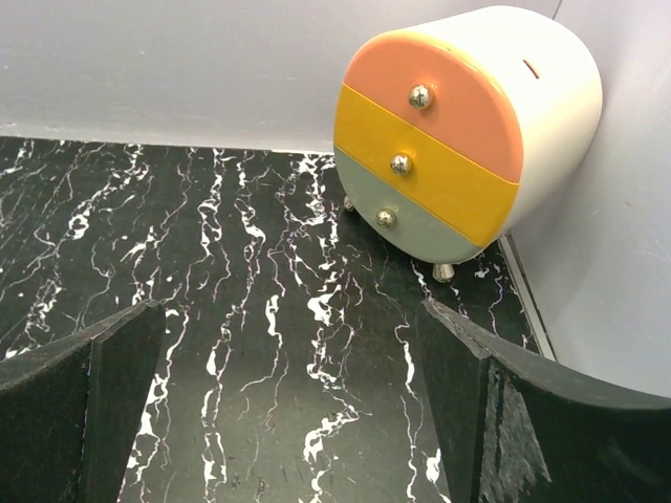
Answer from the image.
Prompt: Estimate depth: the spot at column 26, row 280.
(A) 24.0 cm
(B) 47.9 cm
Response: (B)

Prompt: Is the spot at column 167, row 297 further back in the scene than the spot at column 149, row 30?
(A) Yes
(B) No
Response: (B)

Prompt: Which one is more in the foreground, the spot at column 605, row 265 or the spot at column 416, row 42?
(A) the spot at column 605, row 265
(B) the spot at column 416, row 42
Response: (B)

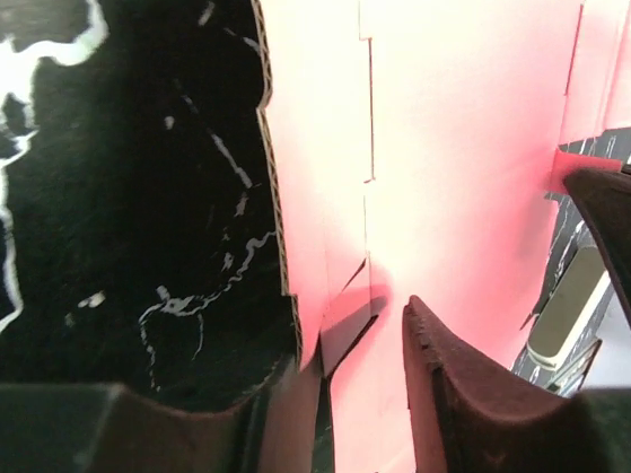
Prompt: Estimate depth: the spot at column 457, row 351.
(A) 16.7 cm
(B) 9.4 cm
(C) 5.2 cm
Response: (B)

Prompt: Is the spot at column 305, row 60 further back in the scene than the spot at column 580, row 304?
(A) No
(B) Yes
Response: (A)

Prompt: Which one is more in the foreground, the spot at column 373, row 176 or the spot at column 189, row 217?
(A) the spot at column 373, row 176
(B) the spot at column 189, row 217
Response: (B)

